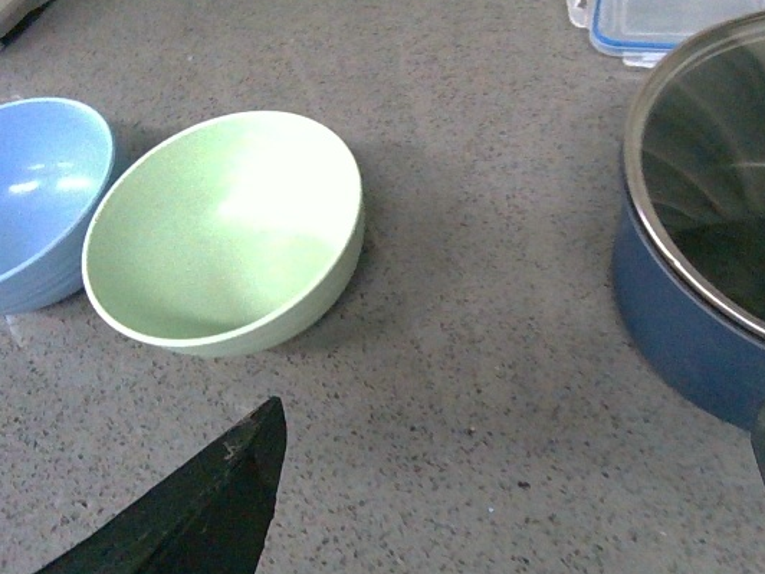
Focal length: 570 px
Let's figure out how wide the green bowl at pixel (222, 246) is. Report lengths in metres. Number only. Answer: 0.135
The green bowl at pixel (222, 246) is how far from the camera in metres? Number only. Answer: 0.331
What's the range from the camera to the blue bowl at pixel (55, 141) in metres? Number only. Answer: 0.346
